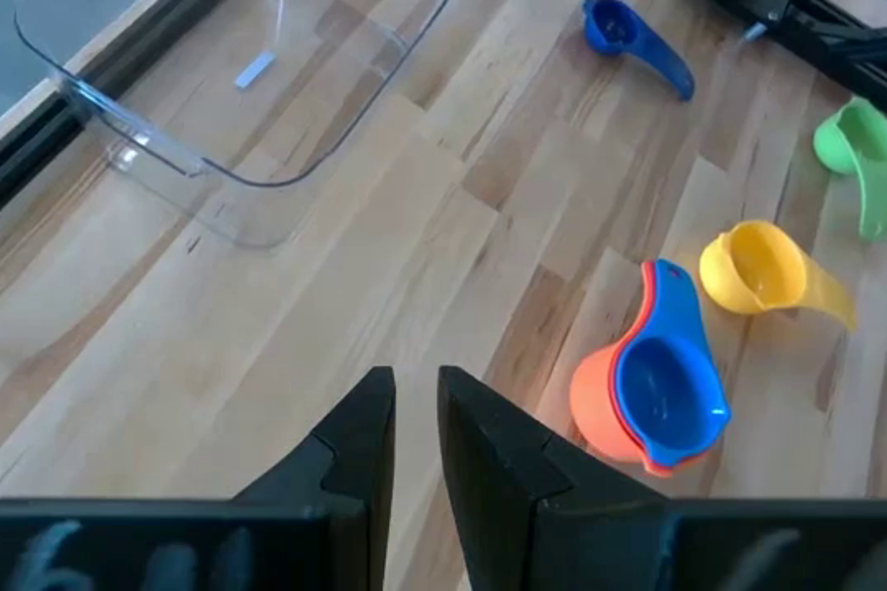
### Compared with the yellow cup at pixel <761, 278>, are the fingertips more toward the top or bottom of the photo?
Bottom.

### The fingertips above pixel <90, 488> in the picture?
Yep.

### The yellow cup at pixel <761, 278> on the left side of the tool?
Nope.

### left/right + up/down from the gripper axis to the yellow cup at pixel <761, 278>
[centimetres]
30.3 centimetres right / 7.3 centimetres down.

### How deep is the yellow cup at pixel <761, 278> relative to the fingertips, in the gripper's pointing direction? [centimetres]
31.1 centimetres.

